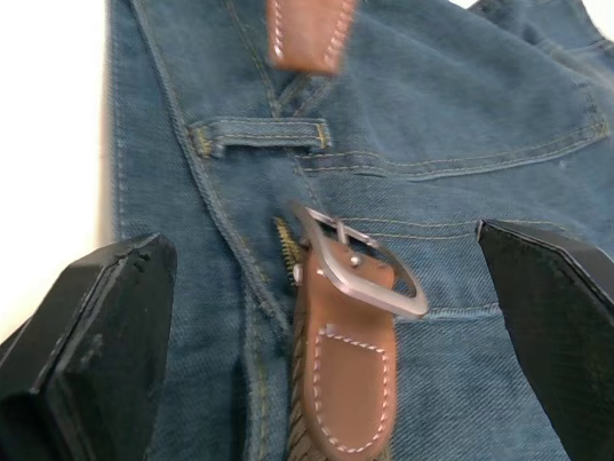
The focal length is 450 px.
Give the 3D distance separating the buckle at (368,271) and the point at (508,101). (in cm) 19.1 centimetres
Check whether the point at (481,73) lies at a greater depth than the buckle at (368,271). yes
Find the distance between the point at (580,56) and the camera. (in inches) 14.7 inches
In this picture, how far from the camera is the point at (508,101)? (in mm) 269 millimetres
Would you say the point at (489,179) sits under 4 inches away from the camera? no
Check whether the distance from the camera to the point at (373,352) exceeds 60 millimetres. yes
